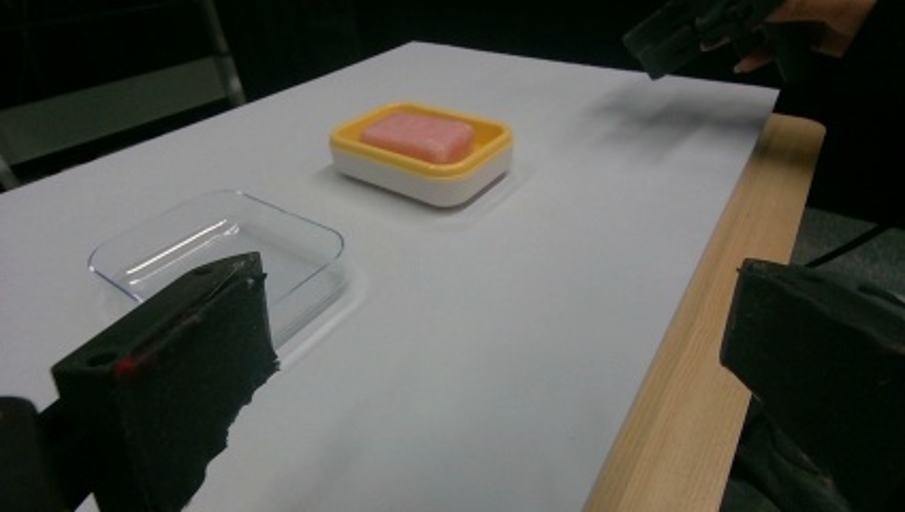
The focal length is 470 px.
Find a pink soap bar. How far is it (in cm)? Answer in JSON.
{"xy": [427, 137], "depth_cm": 33.8}
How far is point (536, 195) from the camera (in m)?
0.348
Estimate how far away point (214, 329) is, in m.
0.072
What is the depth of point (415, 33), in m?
1.578
